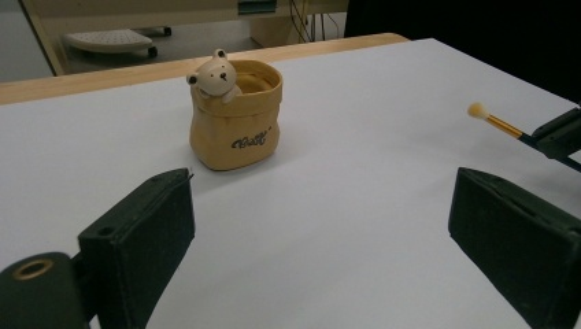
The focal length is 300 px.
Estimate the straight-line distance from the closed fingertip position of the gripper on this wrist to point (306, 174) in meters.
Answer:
0.169

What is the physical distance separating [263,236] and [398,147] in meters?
0.189

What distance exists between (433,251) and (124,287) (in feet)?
0.755

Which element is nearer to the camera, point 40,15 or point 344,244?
point 344,244

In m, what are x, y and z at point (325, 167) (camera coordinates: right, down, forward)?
(0.034, 0.003, 0.293)

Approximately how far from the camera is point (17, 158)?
26.1cm

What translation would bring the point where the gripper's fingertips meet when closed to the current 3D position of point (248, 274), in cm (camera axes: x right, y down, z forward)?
(-3.9, 6.8, 9.0)

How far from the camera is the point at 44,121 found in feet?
0.990

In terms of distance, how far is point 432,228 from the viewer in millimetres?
250

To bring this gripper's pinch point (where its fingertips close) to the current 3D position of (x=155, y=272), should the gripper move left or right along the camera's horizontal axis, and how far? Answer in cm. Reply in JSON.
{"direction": "left", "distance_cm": 4.2}

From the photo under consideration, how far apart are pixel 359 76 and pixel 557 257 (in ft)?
1.410

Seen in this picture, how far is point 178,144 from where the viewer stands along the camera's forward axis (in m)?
0.296

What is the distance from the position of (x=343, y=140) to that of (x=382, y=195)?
8.4cm

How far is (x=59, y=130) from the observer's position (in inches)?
11.52

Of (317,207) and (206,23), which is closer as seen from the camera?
(317,207)

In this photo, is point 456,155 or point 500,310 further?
point 456,155

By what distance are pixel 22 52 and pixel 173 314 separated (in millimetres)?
1381

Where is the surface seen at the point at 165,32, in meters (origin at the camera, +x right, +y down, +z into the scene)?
(-0.850, -0.895, 1.995)

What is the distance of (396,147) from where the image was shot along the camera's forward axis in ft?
1.083

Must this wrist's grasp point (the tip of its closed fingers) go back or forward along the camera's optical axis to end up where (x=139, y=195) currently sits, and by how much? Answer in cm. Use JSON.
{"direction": "back", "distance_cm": 3.8}

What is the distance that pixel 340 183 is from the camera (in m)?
0.279

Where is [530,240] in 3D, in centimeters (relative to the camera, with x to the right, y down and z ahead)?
(5.5, 1.7, 6.7)

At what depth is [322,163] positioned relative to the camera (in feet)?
0.976

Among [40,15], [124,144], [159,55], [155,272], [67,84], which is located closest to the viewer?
[155,272]

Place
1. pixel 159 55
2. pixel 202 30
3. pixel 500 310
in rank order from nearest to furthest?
1. pixel 500 310
2. pixel 159 55
3. pixel 202 30

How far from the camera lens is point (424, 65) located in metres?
0.520

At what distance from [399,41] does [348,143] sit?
1.462ft
